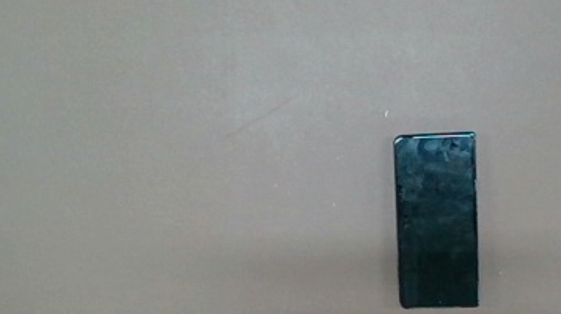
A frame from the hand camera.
**Would you mind estimating how wide the phone located at [436, 164] is in cm? Roughly is fine. Use a full sentence.**
The estimated width of the phone located at [436, 164] is 7 centimetres.

**Before I go further, how long is the phone located at [436, 164] in cm? Roughly is fine. Use a full sentence.**
Physically, the phone located at [436, 164] is about 16 centimetres in length.

**distance from camera to the phone located at [436, 164] in cm? Roughly is fine. Use a full sentence.**
The phone located at [436, 164] sits 54 centimetres from the camera.

